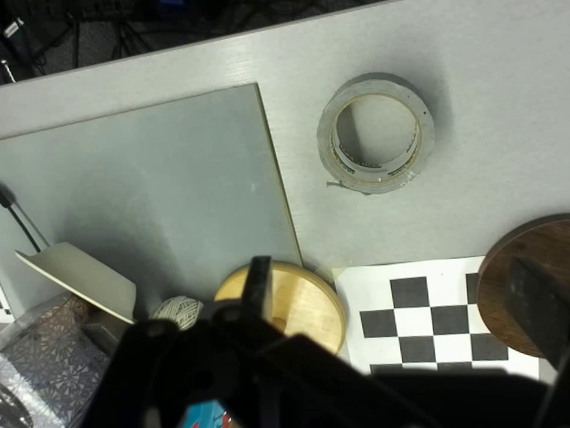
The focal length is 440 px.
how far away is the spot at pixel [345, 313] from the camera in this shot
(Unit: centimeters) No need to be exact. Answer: The camera is 52 cm from the spot at pixel [345, 313].
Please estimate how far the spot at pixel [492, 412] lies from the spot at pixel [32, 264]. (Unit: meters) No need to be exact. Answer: Estimated: 0.45 m.
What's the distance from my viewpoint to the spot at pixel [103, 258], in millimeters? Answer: The depth is 555 mm.
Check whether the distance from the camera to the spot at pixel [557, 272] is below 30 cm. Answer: no
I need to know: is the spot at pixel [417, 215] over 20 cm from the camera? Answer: yes
